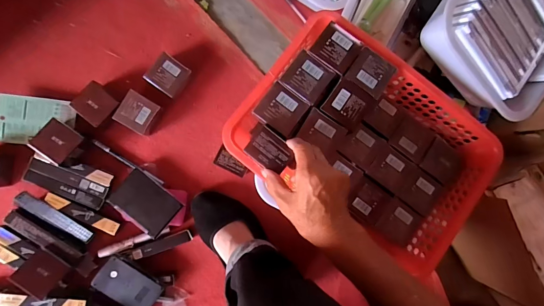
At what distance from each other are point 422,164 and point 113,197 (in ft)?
1.571

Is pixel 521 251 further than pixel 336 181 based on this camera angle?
Yes

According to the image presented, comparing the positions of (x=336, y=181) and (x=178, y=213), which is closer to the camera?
(x=336, y=181)

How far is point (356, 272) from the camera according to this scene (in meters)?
0.315

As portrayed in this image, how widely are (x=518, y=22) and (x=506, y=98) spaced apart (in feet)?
0.321

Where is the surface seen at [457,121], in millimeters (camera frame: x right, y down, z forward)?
(261, -44, 432)

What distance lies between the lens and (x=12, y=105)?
48.0cm

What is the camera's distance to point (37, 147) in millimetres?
448

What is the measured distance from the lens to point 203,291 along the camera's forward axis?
531mm

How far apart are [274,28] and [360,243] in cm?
39.1

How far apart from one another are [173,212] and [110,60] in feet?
0.913

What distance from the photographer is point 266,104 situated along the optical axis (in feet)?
1.264

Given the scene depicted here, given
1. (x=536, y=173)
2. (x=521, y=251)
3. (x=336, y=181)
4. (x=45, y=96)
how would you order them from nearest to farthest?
(x=336, y=181)
(x=521, y=251)
(x=536, y=173)
(x=45, y=96)

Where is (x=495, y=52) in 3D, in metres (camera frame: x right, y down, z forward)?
(0.290, -0.130, 0.397)

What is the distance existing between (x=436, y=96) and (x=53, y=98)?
58.9 cm

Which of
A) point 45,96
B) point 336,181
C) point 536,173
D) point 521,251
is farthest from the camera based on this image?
point 45,96

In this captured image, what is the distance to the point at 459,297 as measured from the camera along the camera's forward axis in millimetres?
553

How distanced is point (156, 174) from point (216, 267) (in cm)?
19.4

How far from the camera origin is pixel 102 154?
1.625 ft

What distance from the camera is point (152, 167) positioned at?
518mm

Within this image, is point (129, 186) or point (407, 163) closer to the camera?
point (407, 163)

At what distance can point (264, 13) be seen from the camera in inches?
21.24

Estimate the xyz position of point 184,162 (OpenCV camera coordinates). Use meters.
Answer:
(-0.152, 0.016, 0.531)
